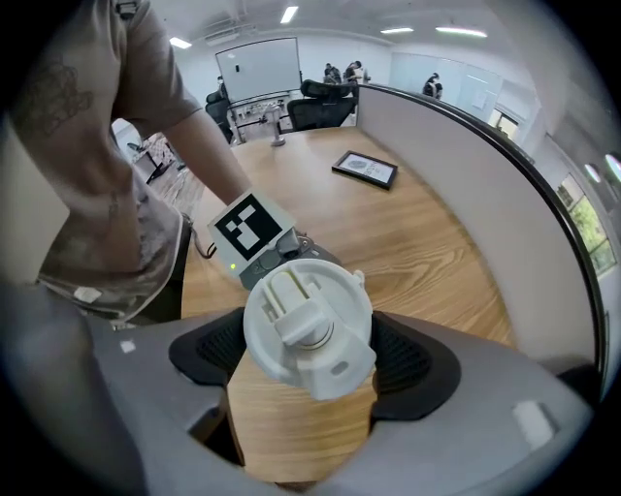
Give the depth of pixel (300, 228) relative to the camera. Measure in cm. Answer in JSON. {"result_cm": 36.4}
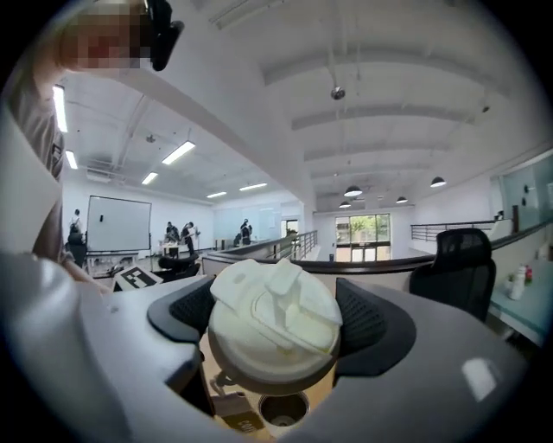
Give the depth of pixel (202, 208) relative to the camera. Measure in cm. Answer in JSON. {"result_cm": 628.8}
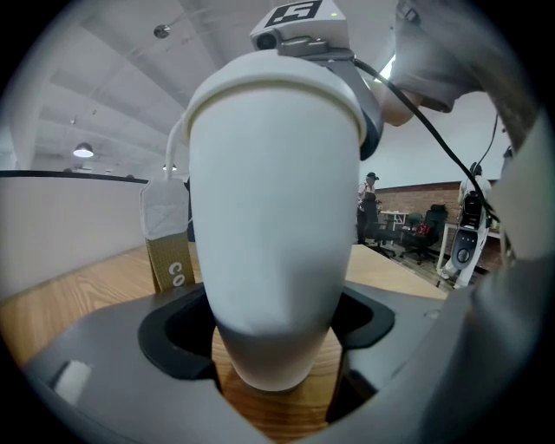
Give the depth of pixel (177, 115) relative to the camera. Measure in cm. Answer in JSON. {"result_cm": 296.3}
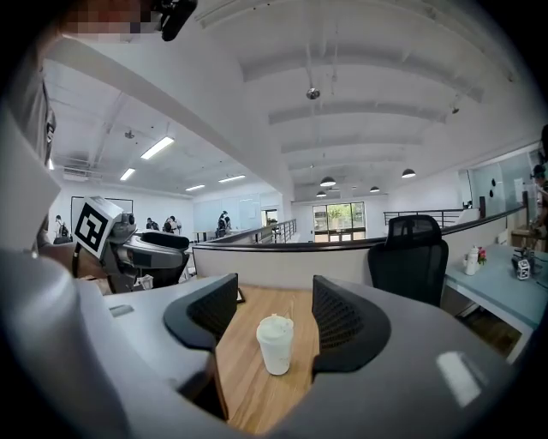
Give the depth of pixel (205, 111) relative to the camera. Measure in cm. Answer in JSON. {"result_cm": 102.3}
